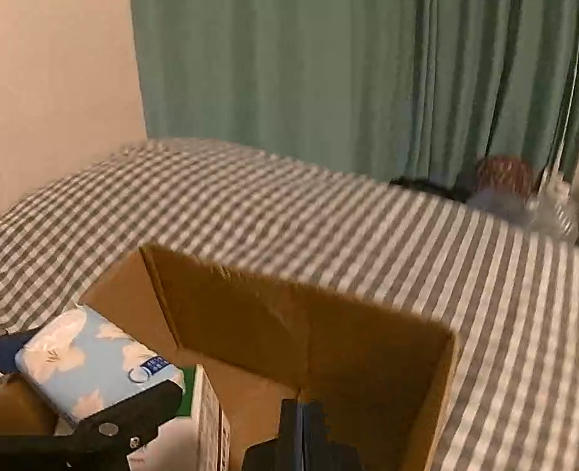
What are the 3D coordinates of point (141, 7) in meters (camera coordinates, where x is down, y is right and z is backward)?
(-0.465, -0.286, -0.635)

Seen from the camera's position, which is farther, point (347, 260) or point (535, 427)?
point (347, 260)

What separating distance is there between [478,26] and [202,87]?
1503mm

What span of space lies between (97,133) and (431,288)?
60.1 cm

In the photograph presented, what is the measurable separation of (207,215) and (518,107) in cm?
186.4

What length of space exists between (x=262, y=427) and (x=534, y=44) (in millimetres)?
2050

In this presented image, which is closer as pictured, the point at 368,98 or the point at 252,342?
the point at 252,342

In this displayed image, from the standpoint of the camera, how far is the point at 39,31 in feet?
1.527

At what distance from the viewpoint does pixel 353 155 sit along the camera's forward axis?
58.83 inches

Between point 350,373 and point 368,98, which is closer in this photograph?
point 350,373

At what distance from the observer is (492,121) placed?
69.99 inches

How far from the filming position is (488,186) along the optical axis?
1.672 meters

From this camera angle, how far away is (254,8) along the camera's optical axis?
0.887 metres

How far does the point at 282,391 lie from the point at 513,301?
8.82 inches

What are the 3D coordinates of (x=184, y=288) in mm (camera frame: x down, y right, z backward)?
(35, -72, -260)

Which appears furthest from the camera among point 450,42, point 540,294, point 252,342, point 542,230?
point 450,42

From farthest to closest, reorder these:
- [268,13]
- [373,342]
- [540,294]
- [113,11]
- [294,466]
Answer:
[268,13] → [113,11] → [540,294] → [373,342] → [294,466]

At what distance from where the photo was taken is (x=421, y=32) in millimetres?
1696

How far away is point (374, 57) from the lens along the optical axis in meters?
1.444

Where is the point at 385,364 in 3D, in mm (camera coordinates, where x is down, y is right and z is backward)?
(75, 57, -216)

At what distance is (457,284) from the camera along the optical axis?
33.8 cm

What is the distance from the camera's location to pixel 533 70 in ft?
5.054

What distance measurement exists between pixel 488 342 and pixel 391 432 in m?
0.120
